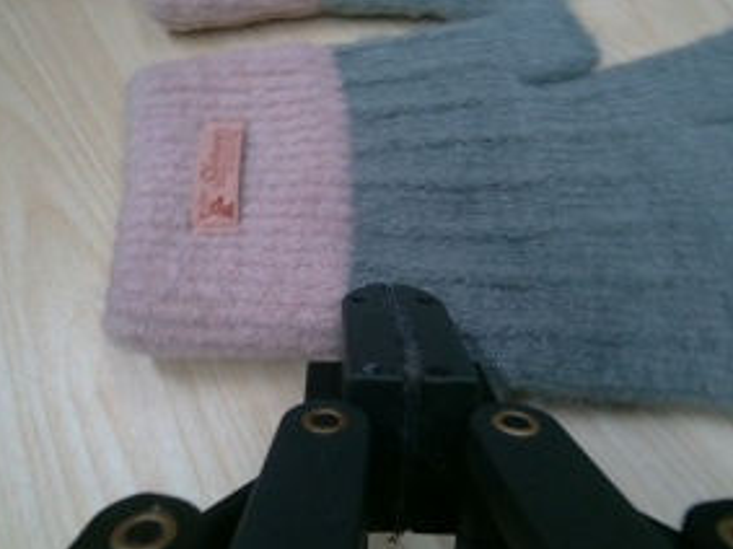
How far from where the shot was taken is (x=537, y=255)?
0.348ft

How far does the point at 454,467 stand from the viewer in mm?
76

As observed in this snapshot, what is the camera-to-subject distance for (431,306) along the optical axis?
9.3 centimetres

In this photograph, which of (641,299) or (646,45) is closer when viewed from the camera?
(641,299)

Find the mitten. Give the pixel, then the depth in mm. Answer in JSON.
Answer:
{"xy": [560, 198], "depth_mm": 113}

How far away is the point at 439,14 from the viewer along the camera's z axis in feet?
0.535

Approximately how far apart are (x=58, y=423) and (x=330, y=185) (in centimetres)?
8.0

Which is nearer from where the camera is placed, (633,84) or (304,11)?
(633,84)

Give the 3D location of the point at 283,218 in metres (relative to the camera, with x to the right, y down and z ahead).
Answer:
(-0.017, -0.011, 0.113)

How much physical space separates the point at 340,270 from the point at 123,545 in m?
0.062

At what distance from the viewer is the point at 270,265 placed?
0.345 feet

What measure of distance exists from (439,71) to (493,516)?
0.360 feet

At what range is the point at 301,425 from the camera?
6.8 cm

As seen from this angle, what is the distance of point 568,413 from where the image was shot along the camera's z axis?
0.097 m

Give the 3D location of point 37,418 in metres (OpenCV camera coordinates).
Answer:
(-0.074, 0.032, 0.120)

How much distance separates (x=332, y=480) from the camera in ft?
0.194

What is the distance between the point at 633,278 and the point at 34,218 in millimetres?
143

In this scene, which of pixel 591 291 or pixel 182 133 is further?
pixel 182 133
